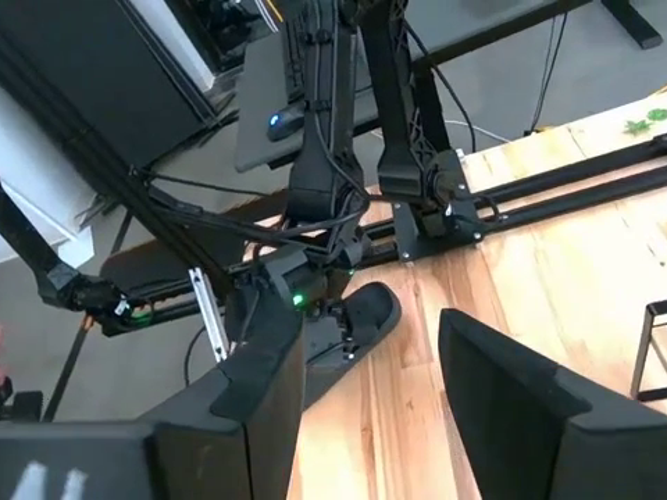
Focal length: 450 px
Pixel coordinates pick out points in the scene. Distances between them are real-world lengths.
Query: Estimate the distance that separates pixel (571, 306) and pixel (81, 378).
Result: 90.9 inches
Query: What's the depth to pixel (81, 378)?
Result: 86.3 inches
Query: how far pixel (291, 96) from pixel (452, 220)
Result: 21.0 inches
Query: In the actual world, pixel (281, 421) is how far from pixel (607, 60)?
Result: 98.3 inches
Query: How far does pixel (607, 60) lie from the point of view of this shot?
Result: 80.1 inches
Query: For this photo, is pixel (452, 220) or pixel (291, 96) closer to the camera?
Result: pixel (452, 220)
